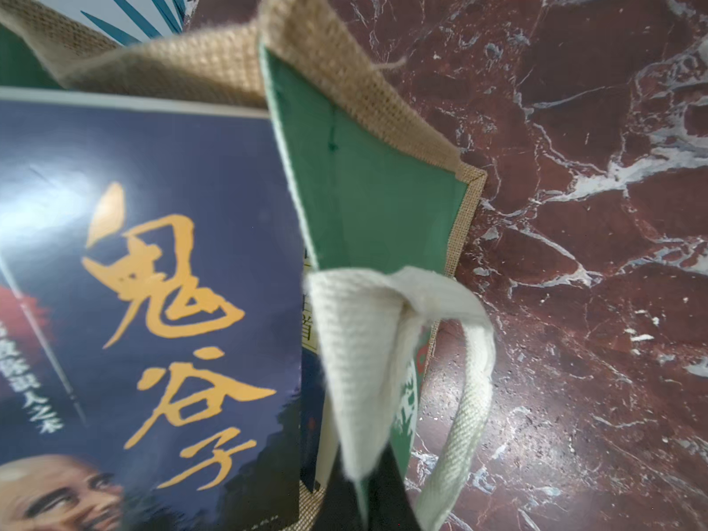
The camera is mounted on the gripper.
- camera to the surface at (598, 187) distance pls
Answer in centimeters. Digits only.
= 22
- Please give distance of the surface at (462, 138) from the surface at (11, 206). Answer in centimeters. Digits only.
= 28
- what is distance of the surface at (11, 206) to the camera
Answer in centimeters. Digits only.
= 7
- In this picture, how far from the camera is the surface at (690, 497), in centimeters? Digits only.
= 21
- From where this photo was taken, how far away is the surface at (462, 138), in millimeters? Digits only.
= 265
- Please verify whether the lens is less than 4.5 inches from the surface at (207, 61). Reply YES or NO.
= YES
